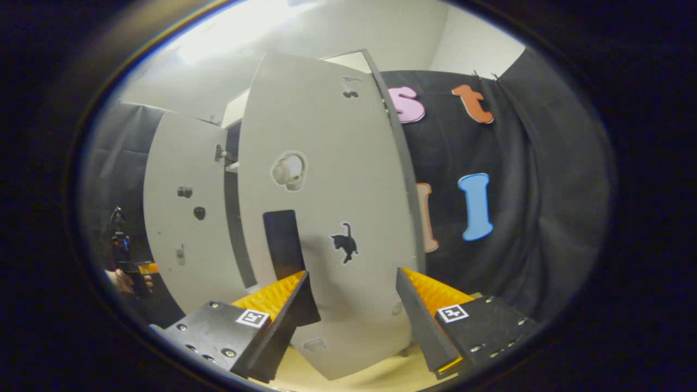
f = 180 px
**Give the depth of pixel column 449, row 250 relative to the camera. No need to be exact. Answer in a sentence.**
In this image, the depth of pixel column 449, row 250 is roughly 62 centimetres.

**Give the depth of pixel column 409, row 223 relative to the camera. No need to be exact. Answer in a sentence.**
In this image, the depth of pixel column 409, row 223 is roughly 30 centimetres.

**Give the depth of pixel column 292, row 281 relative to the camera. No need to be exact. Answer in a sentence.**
In this image, the depth of pixel column 292, row 281 is roughly 12 centimetres.

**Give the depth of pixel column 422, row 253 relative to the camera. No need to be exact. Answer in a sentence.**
In this image, the depth of pixel column 422, row 253 is roughly 29 centimetres.

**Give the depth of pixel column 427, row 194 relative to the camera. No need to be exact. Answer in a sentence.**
In this image, the depth of pixel column 427, row 194 is roughly 63 centimetres.

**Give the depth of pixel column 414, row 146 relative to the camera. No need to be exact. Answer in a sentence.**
In this image, the depth of pixel column 414, row 146 is roughly 64 centimetres.

